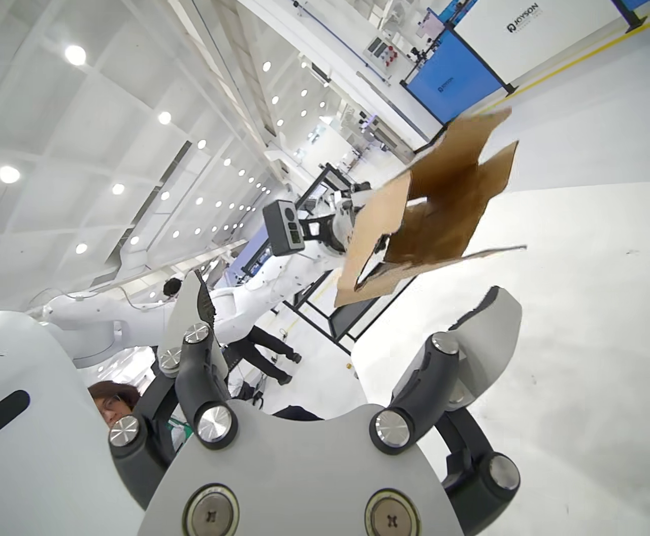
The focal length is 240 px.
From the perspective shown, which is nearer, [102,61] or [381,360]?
[381,360]

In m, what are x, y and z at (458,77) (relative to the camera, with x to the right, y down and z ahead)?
(1.994, -2.440, 2.803)

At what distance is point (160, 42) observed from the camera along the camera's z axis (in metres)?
2.84

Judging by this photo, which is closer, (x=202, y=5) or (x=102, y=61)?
(x=102, y=61)

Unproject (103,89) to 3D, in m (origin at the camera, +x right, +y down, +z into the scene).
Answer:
(-2.296, -2.118, 2.700)

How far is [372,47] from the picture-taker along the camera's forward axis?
3.19 metres

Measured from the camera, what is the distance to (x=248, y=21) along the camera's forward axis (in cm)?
324.0

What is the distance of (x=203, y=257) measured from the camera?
20.087ft

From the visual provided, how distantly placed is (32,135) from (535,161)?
4598 millimetres

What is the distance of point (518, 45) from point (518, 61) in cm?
16.8

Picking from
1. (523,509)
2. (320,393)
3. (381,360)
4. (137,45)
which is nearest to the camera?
(523,509)

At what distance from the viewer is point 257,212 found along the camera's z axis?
6.15 m

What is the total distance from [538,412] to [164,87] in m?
4.63

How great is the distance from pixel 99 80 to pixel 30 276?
296.2 centimetres

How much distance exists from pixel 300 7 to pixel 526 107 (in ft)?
9.77

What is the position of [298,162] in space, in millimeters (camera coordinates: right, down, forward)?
(-122, -2478, 5644)

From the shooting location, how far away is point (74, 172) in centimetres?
308.2

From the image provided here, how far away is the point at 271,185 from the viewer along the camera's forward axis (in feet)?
20.00

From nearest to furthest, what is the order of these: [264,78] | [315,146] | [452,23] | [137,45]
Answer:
1. [452,23]
2. [137,45]
3. [264,78]
4. [315,146]

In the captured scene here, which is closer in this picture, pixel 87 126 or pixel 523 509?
pixel 523 509

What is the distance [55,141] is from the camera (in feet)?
8.67

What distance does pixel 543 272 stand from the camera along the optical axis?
0.37 metres

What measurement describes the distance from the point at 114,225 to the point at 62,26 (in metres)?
2.88
